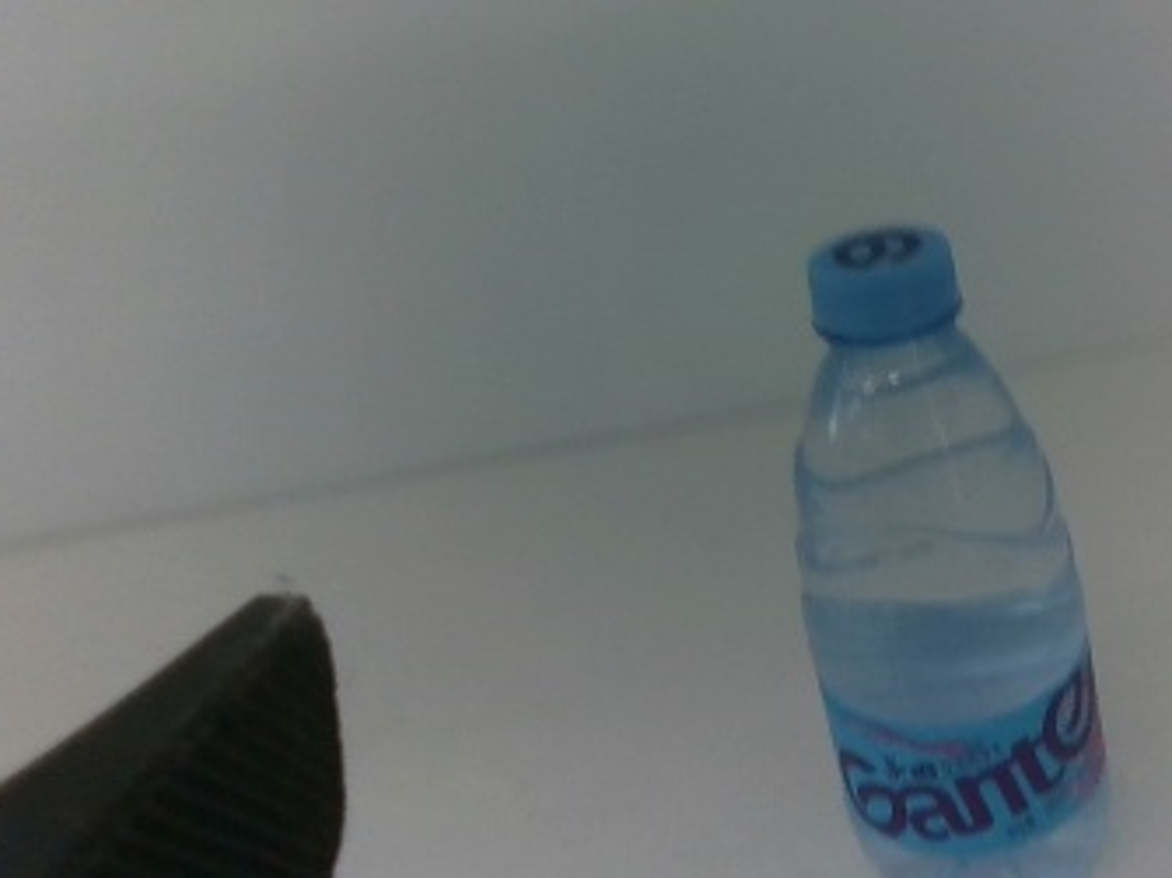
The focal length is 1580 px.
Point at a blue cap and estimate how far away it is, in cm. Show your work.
Location: (883, 278)
Endpoints: (809, 298), (957, 273)
Size in pixels = sqrt((957 - 809)**2 + (298 - 273)**2) = 150 px
Physical size ~ 3.1 cm
Depth = focal length * physical size / size in pixels = 1580 * 3.1 / 150 = 32.7 cm
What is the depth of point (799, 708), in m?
0.459
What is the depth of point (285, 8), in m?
0.579
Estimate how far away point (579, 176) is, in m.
0.606
